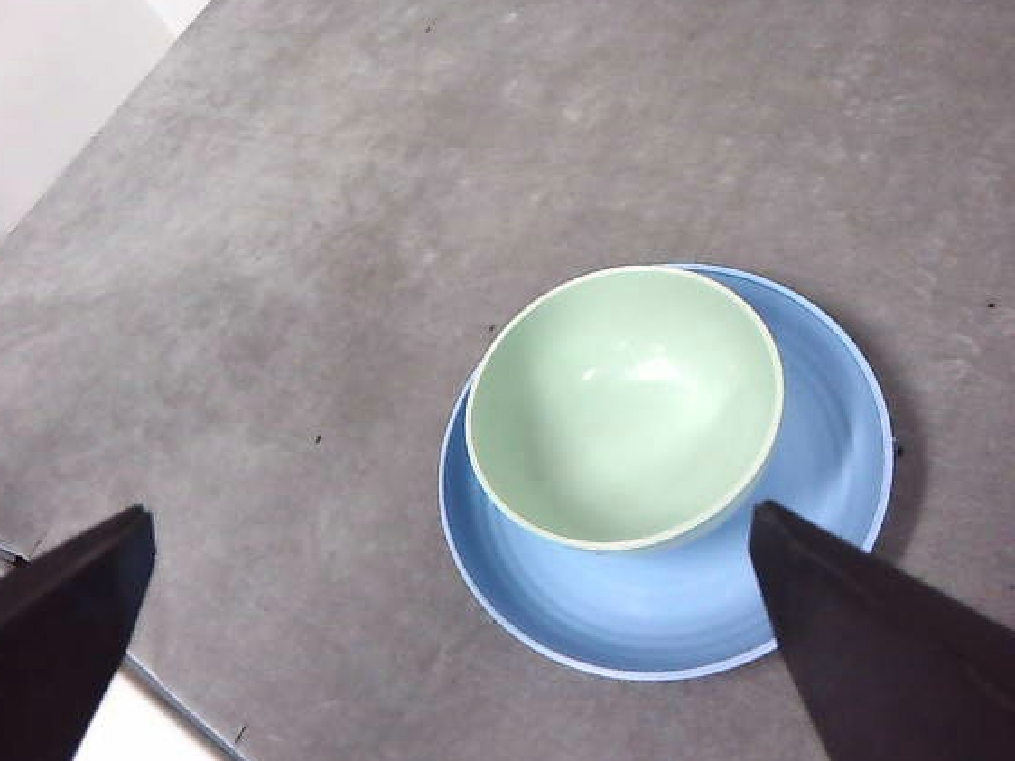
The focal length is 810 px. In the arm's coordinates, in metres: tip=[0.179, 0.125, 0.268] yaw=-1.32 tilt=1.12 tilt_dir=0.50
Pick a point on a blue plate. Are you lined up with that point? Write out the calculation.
Blue plate: pixel (676, 611)
Going straight down, the gripper lands: below the picture
Error right in the picture: about -0.015 m
Error up in the picture: about 0.073 m
Picture right, in the arm's axes = (cos(yaw), sin(yaw)) = (cos(-1.32), sin(-1.32)) = (0.248, -0.969)
Picture up, in the arm's axes = (-sin(yaw), cos(yaw)) = (0.969, 0.248)
Move = error right * picture right + error up * picture up = -0.015 * (0.248, -0.969) + 0.073 * (0.969, 0.248) = (0.067, 0.033) m
Goal = tip + move = (0.179, 0.125) + (0.067, 0.033) = (0.246, 0.158) m
Distance to move = sqrt(0.067^2 + 0.033^2) = 0.075 m
Lined up (within 0.02 m)? 0.075 >= 0.02, so no
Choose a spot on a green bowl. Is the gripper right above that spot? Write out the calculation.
Green bowl: pixel (623, 416)
Going straight down, the gripper lands: below the picture
Error right in the picture: about -0.023 m
Error up in the picture: about 0.168 m
Picture right, in the arm's axes = (cos(yaw), sin(yaw)) = (cos(-1.32), sin(-1.32)) = (0.248, -0.969)
Picture up, in the arm's axes = (-sin(yaw), cos(yaw)) = (0.969, 0.248)
Move = error right * picture right + error up * picture up = -0.023 * (0.248, -0.969) + 0.168 * (0.969, 0.248) = (0.157, 0.064) m
Goal = tip + move = (0.179, 0.125) + (0.157, 0.064) = (0.336, 0.189) m
Distance to move = sqrt(0.157^2 + 0.064^2) = 0.170 m
Lined up (within 0.02 m)? 0.170 >= 0.02, so no
